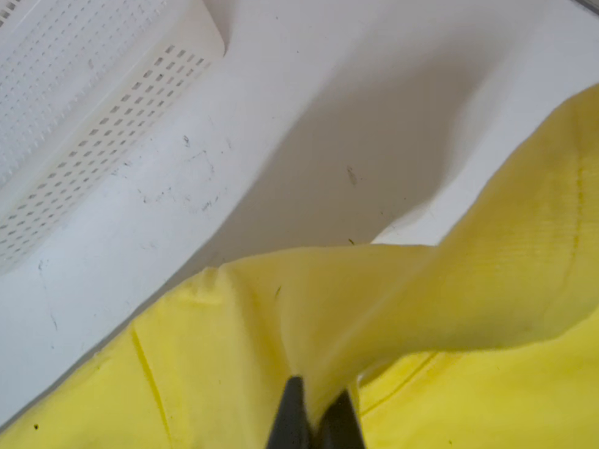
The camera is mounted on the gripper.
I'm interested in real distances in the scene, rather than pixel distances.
Input: What distance separates the point at 74,295 from the point at 222,200?
Output: 16.0 cm.
Input: Am I right that the point at 222,200 is closer to the camera than the point at 74,295, or not? True or false?
Output: True.
Input: What's the depth to the point at 68,57?
Output: 37.8 cm.
Input: what is distance of the point at 222,134 to the camera
Output: 31.8 cm.
Input: which one closer to camera, the point at 586,431 or the point at 101,231?
Output: The point at 586,431.
